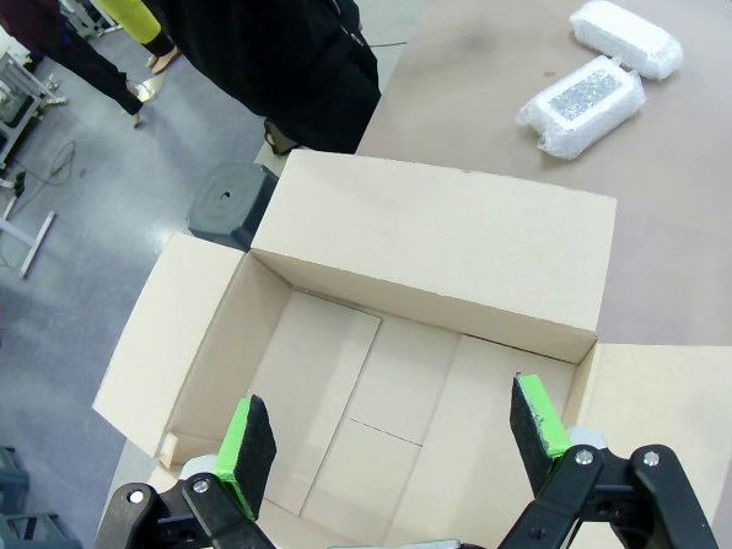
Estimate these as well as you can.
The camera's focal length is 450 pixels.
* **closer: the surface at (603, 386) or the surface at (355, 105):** The surface at (603, 386)
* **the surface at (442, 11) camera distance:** 68.1 cm
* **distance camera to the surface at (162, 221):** 203.4 cm
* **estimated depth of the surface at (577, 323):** 32.5 cm
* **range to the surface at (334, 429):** 46.0 cm
